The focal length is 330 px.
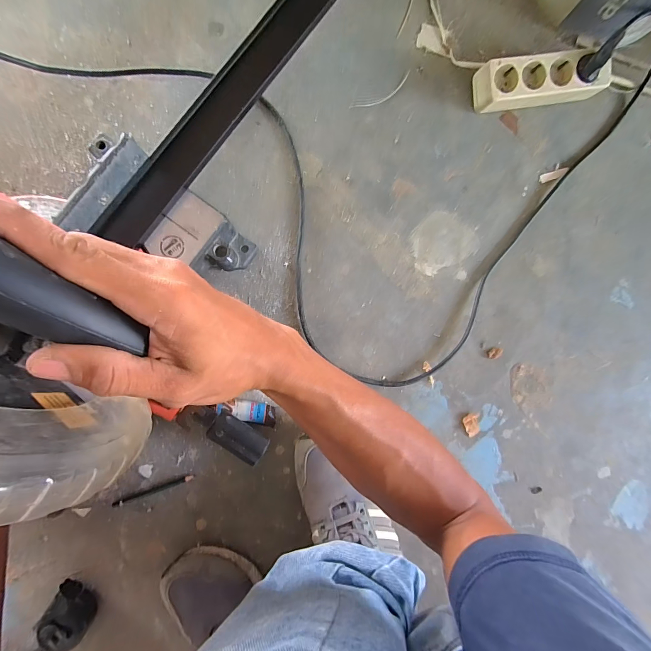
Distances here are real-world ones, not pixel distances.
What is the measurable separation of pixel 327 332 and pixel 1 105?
20.77 inches

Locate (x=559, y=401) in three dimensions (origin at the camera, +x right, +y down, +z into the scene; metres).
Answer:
(0.373, 0.121, 0.525)

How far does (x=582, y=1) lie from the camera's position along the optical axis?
48.5cm

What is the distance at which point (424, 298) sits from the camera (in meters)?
0.50

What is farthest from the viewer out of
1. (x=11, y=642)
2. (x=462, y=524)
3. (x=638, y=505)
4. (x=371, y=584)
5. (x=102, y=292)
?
(x=638, y=505)

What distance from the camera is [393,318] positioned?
0.50 metres

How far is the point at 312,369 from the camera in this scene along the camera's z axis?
24.1 cm

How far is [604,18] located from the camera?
0.49 m

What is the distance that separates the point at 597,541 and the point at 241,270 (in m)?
0.69

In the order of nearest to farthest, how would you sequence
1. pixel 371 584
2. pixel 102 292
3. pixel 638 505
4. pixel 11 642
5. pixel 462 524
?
1. pixel 102 292
2. pixel 462 524
3. pixel 371 584
4. pixel 11 642
5. pixel 638 505

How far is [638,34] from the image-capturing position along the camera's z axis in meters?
0.53

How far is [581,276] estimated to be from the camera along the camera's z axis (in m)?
0.53

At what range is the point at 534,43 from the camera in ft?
1.73

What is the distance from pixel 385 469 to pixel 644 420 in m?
0.56

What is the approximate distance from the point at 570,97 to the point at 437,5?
0.25 metres

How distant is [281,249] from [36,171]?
0.34 meters

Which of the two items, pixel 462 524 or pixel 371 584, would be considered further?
pixel 371 584

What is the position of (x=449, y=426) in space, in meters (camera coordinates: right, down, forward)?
(0.187, 0.153, 0.499)

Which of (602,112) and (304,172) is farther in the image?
(602,112)

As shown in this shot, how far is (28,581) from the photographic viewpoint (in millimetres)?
429

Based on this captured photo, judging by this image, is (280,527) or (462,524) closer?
(462,524)

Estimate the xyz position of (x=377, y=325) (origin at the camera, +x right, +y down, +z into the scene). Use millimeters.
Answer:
(77, 0, 491)

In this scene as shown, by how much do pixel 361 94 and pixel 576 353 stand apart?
524mm
